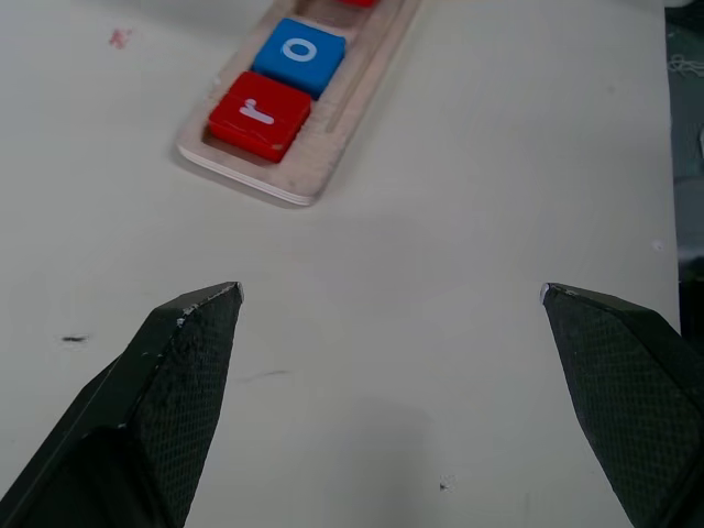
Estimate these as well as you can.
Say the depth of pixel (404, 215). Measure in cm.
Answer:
approx. 17 cm
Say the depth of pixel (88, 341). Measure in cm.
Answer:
approx. 13 cm
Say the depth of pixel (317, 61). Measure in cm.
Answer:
approx. 18 cm
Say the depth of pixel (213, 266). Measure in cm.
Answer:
approx. 14 cm
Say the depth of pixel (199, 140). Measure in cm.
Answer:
approx. 16 cm
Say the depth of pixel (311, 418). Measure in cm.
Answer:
approx. 13 cm
